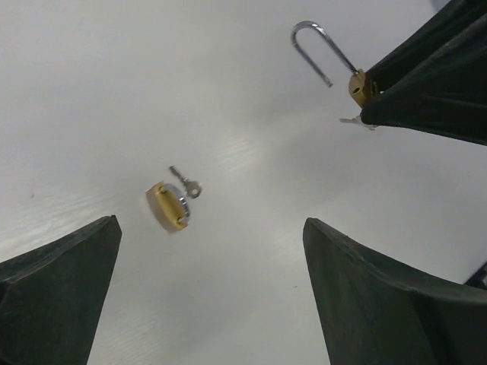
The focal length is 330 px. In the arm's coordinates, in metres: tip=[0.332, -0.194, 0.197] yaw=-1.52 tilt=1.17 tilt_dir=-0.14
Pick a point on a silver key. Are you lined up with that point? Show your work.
Silver key: at (192, 185)
Going straight down, the gripper lands at: (141, 244)
Gap right in the picture ~ 0.049 m
Gap up in the picture ~ 0.064 m
Picture right, in the arm's axes = (cos(yaw), sin(yaw)) = (cos(-1.52), sin(-1.52)) = (0.051, -0.999)
Picture up, in the arm's axes = (-sin(yaw), cos(yaw)) = (0.999, 0.051)
Move = gap right * picture right + gap up * picture up = 0.049 * (0.051, -0.999) + 0.064 * (0.999, 0.051) = (0.066, -0.046) m
New position = tip + move = (0.332, -0.194) + (0.066, -0.046) = (0.398, -0.240) m
Distance to move = sqrt(0.066**2 + (-0.046)**2) = 0.080 m
Lined up (within 0.02 m)? 0.080 >= 0.02, so no
